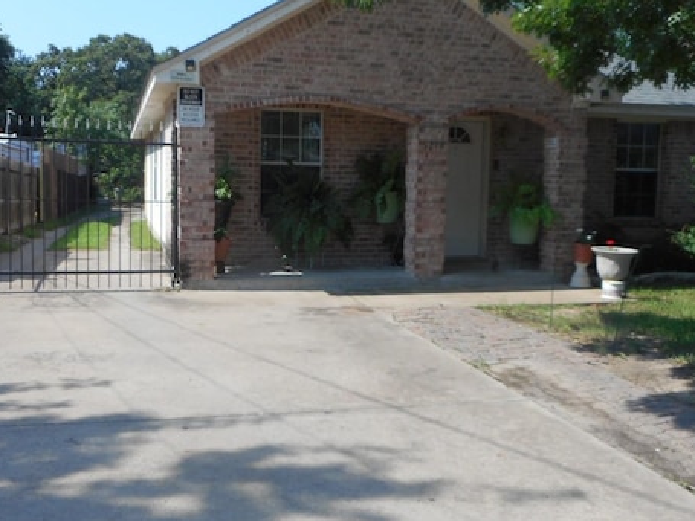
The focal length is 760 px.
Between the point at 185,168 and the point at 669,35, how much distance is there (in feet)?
19.0

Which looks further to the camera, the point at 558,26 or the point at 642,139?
the point at 642,139

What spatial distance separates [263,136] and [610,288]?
18.0 feet

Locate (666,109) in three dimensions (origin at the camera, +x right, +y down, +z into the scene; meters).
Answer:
(5.13, -2.44, 12.47)

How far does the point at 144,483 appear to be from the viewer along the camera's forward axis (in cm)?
405

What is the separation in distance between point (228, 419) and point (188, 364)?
4.80 ft

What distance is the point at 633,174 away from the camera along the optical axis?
13446 mm

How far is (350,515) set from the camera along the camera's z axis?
3.79m

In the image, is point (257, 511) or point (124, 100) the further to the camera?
point (124, 100)

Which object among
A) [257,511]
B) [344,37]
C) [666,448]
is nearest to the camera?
[257,511]

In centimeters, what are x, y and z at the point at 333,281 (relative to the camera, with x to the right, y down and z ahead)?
(-20, 30, 1071)

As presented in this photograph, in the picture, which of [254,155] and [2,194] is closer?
[254,155]

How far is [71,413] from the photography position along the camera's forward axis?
5.13 meters

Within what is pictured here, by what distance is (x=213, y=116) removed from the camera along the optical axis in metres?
9.92

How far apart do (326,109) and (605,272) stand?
187 inches

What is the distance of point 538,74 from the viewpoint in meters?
11.3

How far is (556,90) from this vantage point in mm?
11409

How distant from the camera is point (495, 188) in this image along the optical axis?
1274cm

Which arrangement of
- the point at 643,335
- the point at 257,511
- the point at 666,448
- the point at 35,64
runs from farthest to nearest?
the point at 35,64, the point at 643,335, the point at 666,448, the point at 257,511

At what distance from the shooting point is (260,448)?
15.2 ft

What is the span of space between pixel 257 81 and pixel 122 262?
186 inches

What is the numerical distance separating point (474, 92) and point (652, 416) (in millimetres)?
6515

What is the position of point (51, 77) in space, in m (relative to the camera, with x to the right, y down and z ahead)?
(-23.46, -14.51, 58.98)
